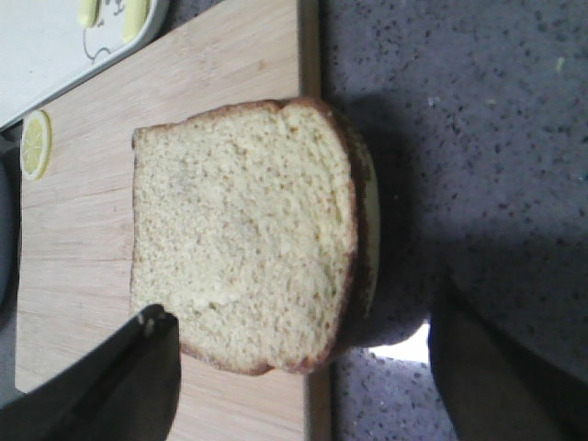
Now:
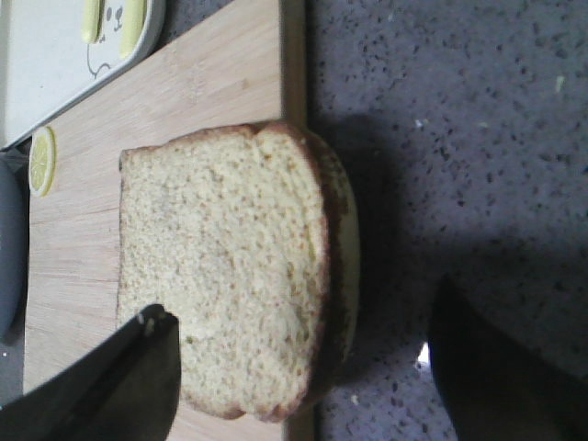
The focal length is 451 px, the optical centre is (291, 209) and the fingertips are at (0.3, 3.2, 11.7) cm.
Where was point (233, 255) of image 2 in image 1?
[258, 223]
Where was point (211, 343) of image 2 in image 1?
[236, 306]
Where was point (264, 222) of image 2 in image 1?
[290, 190]
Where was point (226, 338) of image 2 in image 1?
[252, 300]
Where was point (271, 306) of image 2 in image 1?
[298, 267]
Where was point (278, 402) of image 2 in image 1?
[307, 354]
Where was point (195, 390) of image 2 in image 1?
[219, 351]
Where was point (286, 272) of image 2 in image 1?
[313, 235]
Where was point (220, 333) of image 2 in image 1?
[245, 295]
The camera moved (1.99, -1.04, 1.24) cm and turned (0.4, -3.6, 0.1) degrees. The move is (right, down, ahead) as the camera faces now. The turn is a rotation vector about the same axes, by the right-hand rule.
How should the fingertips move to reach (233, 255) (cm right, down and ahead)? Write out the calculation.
In image 1: (258, 223)
Lens distortion: small
Corrected for the turn = (258, 223) rotated by (-0.4, 3.6, -0.1) degrees = (286, 226)
Disparity in x = 286 − 233 = 53 px
Pixels from centre = 286 − 291 = -5 px
Depth = (focal length × move right − pixels from centre × move ahead) / disparity = (451 × 1.99 − (-5) × 1.24) / 53 = (897.49 − (-6.2)) / 53 = 903.69 / 53 = 17.1 cm
Right of the camera = (x − centre x) × depth / focal length = (233 − 291) × 17.1 / 451 = -2.2 cm
Down from the camera = (y − centre y) × depth / focal length = (255 − 209) × 17.1 / 451 = 1.7 cm
From the fingertips = (right, down, depth) − fingertips = (-2.2, 1.7, 17.1) − (0.3, 3.2, 11.7) = (-2.5, -1.5, 5.4) cm
Is that point where the fingertips would close? no
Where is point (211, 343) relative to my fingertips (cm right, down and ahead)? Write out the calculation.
In image 1: (236, 306)
Lens distortion: small
Corrected for the turn = (236, 306) rotated by (-0.4, 3.6, -0.1) degrees = (265, 309)
Disparity in x = 265 − 211 = 54 px
Pixels from centre = 265 − 291 = -26 px
Depth = (focal length × move right − pixels from centre × move ahead) / disparity = (451 × 1.99 − (-26) × 1.24) / 54 = (897.49 − (-32.24)) / 54 = 929.73 / 54 = 17.2 cm
Right of the camera = (x − centre x) × depth / focal length = (211 − 291) × 17.2 / 451 = -3.1 cm
Down from the camera = (y − centre y) × depth / focal length = (343 − 209) × 17.2 / 451 = 5.1 cm
From the fingertips = (right, down, depth) − fingertips = (-3.1, 5.1, 17.2) − (0.3, 3.2, 11.7) = (-3.4, 1.9, 5.5) cm
Is that point where the fingertips would close? no
